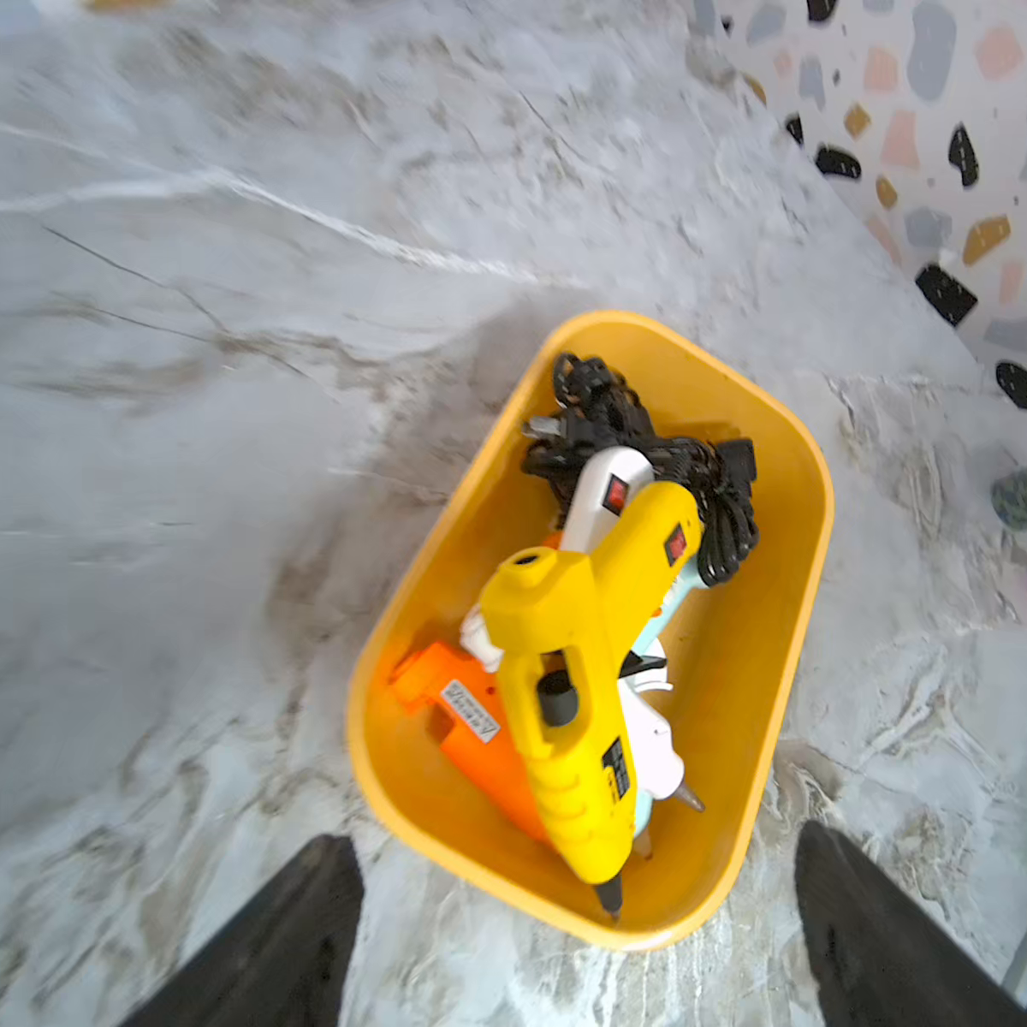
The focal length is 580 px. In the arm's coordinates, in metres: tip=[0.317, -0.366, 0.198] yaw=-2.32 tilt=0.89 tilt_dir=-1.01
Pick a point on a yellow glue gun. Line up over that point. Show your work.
Yellow glue gun: at (567, 608)
Going straight down, the gripper lands at: (464, 813)
Offset right in the image ≈ 0.015 m
Offset up in the image ≈ 0.055 m
Image right, in the arm's axes = (cos(yaw), sin(yaw)) = (cos(-2.32), sin(-2.32)) = (-0.681, -0.732)
Image up, in the arm's axes = (-sin(yaw), cos(yaw)) = (0.732, -0.681)
Move = offset right × image right + offset up × image up = 0.015 × (-0.681, -0.732) + 0.055 × (0.732, -0.681) = (0.030, -0.048) m
Goal = tip + move = (0.317, -0.366) + (0.030, -0.048) = (0.347, -0.414) m
Length of the move = √(0.030² + (-0.048)²) = 0.057 m
Already lined up (within 0.02 m)? 0.057 ≥ 0.02, so no
